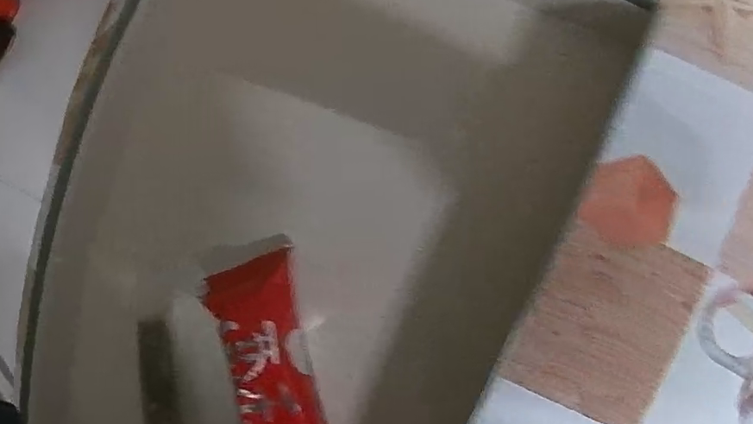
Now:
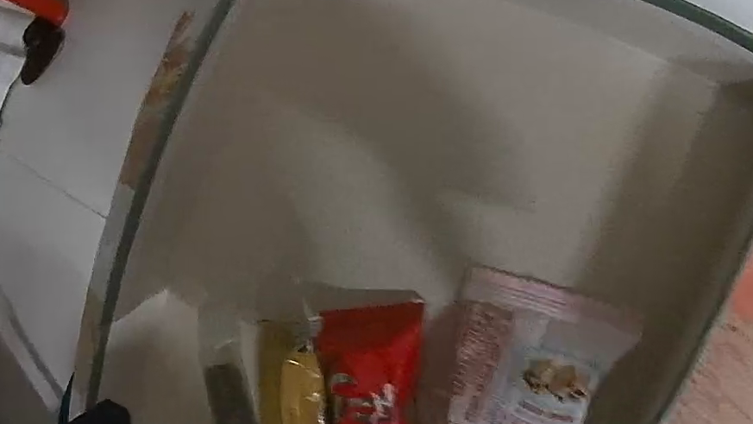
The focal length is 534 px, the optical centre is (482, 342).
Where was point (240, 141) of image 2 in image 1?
[154, 116]
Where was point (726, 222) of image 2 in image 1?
[589, 155]
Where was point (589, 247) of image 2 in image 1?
[455, 187]
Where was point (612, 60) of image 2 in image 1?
[480, 13]
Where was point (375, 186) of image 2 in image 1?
[266, 146]
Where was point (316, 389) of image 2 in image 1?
[213, 335]
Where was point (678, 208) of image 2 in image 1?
[540, 145]
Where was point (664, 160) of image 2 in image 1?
[527, 101]
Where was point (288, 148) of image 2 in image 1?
[194, 119]
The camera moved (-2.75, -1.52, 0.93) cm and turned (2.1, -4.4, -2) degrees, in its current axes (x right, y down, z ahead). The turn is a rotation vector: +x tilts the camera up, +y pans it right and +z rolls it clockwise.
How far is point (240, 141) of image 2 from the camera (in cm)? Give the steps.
Match in image 1: (154, 116)
Lens distortion: too large to triangulate
Estimated depth ~ 19.6 cm
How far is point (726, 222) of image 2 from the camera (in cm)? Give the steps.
Match in image 1: (589, 155)
Lens distortion: too large to triangulate
Estimated depth ~ 15.1 cm
